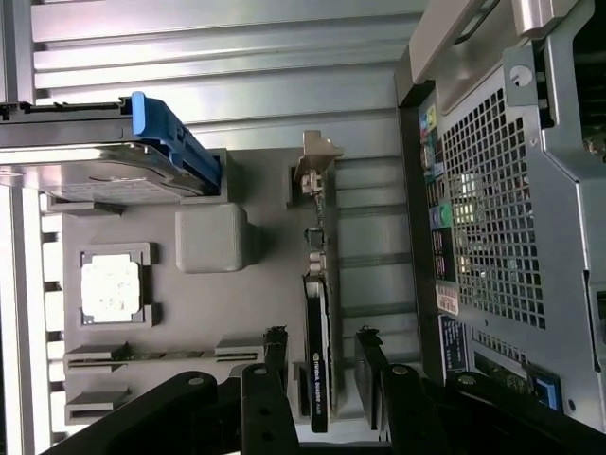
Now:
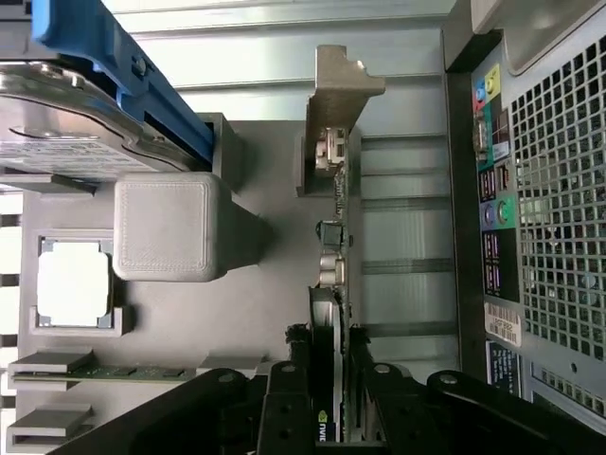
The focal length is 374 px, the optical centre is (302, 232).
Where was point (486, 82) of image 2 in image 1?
[427, 116]
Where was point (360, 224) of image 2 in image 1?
[337, 228]
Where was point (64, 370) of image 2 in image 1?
[109, 356]
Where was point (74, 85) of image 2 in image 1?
[145, 152]
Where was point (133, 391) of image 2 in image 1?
[163, 372]
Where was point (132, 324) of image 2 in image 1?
[159, 318]
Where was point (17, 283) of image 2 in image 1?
[59, 289]
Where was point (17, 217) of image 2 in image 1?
[55, 234]
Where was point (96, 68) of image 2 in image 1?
[161, 143]
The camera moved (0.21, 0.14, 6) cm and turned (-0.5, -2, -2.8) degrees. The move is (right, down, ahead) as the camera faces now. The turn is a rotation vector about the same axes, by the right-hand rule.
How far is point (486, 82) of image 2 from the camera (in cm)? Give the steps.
Match in image 1: (427, 116)
Lens distortion: small
With the camera's turn undone = (427, 116) rotated by (0.5, 2, 2.8) degrees = (448, 118)
Shift in x = 448 - 486 = -38 px
Pixels from centre = 448 - 302 = 146 px
Depth = (focal length × move right - pixels from centre × move ahead) / shift = (374 × 0.21 - 146 × 6) / (-38) = (78.54 - 876) / (-38) = -797.46 / (-38) = 21.0 cm
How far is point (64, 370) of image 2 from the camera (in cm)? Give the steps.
Match in image 1: (109, 356)
Lens distortion: small
With the camera's turn undone = (109, 356) rotated by (0.5, 2, 2.8) degrees = (120, 341)
Shift in x = 120 - 64 = 56 px
Pixels from centre = 120 - 302 = -182 px
Depth = (focal length × move right - pixels from centre × move ahead) / shift = (374 × 0.21 - (-182) × 6) / 56 = (78.54 - (-1092)) / 56 = 1170.54 / 56 = 20.9 cm
